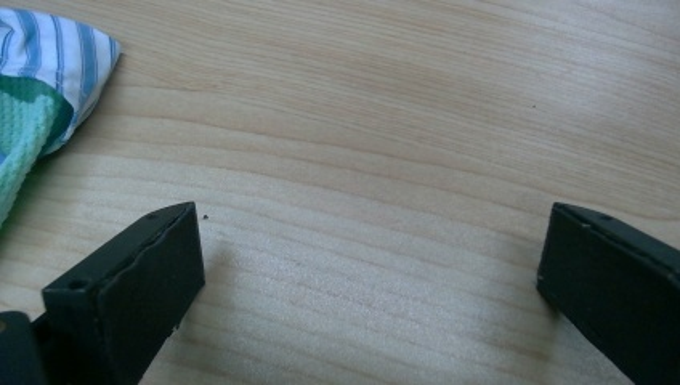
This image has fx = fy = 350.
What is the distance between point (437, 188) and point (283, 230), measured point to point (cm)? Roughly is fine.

5

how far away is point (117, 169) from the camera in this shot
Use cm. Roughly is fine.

11

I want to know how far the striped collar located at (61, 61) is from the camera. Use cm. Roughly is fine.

11

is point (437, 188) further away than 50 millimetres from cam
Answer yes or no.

yes

